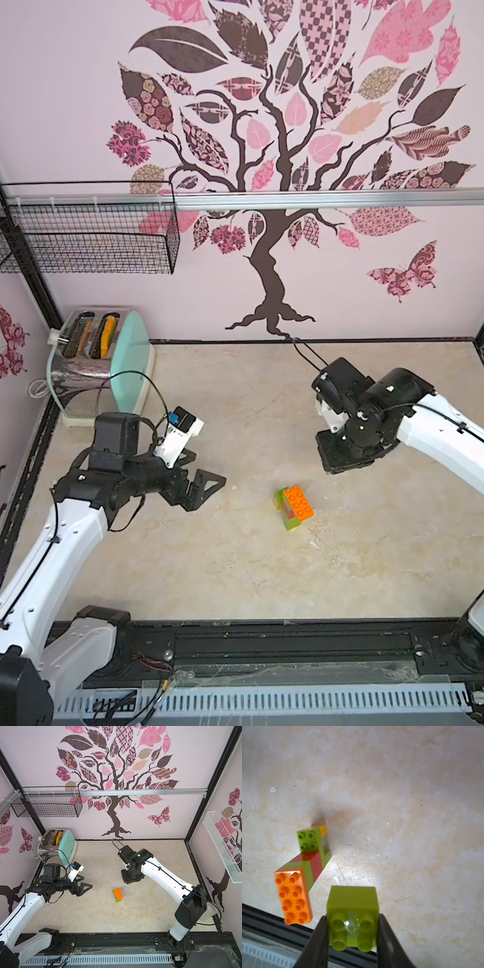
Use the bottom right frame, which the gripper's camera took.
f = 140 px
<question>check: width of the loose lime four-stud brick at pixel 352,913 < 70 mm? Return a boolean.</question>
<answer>True</answer>
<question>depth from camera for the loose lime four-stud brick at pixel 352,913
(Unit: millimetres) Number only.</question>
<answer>83</answer>
